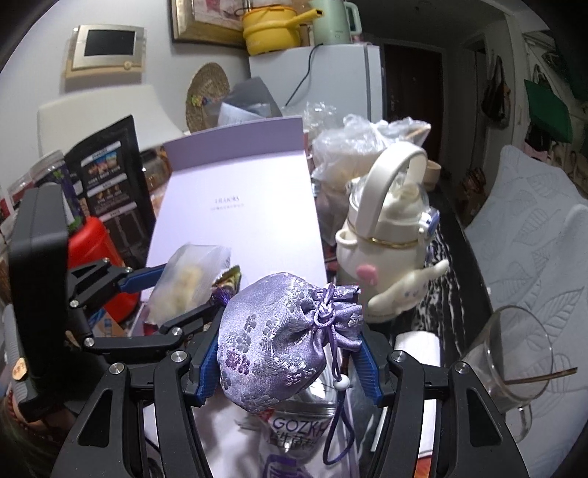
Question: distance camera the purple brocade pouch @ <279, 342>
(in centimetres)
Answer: Around 8.2 cm.

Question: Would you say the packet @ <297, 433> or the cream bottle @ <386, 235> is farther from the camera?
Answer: The cream bottle.

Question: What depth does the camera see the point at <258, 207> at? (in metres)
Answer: Around 0.278 m.

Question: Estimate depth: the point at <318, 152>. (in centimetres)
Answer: Around 29.5 cm.

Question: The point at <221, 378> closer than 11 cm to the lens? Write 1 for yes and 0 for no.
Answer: 1

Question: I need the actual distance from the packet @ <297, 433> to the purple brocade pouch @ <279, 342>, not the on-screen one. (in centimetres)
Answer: Around 9.7 cm.

